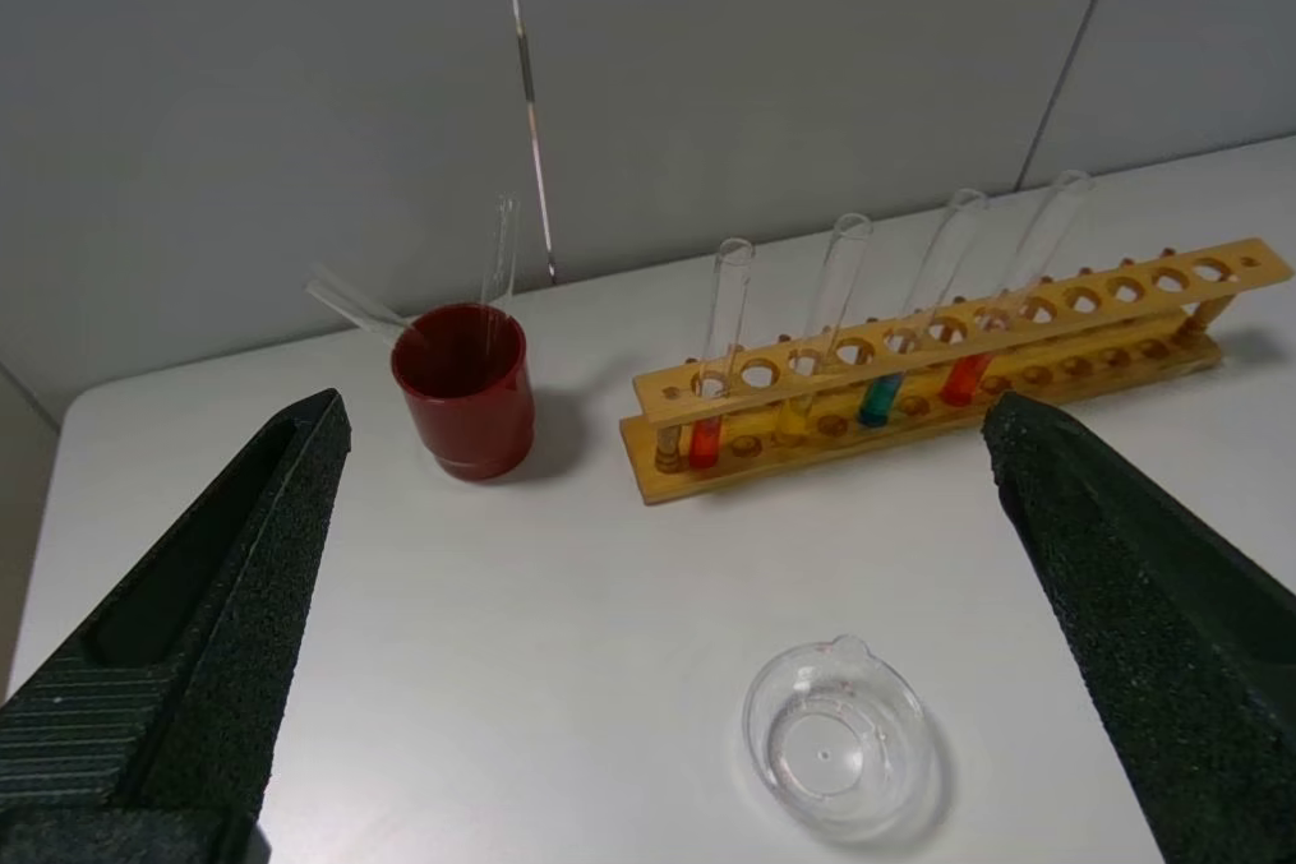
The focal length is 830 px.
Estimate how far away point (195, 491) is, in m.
0.549
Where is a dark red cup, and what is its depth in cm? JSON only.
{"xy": [462, 352], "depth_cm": 52.7}
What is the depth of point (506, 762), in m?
0.433
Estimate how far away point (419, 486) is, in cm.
53.9
